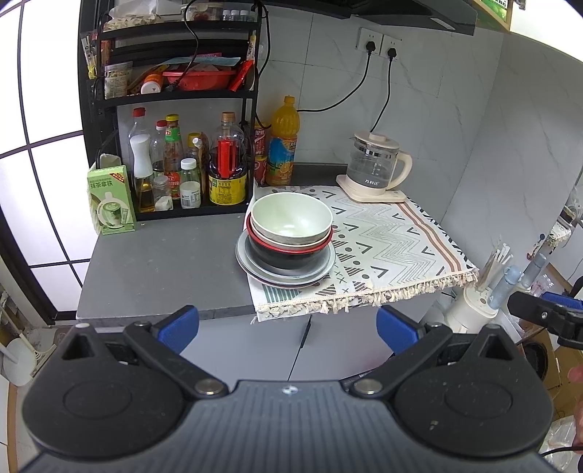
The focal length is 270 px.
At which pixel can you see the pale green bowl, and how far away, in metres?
(292, 218), 0.560 metres

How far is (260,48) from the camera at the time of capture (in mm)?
595

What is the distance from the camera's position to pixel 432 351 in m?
0.07

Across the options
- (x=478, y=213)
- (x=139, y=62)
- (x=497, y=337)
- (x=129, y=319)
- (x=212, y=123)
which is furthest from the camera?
(x=478, y=213)

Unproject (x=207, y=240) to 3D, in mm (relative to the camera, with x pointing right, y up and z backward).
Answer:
(-186, 3, -603)

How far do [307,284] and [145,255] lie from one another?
1.166ft

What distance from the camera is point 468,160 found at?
3.688 feet

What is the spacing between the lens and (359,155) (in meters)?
0.78

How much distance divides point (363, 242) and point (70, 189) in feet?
3.10

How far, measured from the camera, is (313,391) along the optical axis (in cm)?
5.7

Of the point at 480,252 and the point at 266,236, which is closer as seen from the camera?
the point at 266,236

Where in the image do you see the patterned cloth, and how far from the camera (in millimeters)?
(383, 247), 660 millimeters

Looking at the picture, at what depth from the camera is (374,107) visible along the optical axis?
82.4 centimetres

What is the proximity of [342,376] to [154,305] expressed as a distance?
83.8 cm

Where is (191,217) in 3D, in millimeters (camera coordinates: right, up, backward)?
(-248, 61, -657)

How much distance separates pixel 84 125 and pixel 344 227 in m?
0.82

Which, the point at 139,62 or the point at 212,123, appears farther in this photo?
the point at 212,123

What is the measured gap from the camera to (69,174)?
654mm

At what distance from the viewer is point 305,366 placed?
0.79 m

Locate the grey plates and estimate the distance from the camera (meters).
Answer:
(284, 273), 0.483 meters
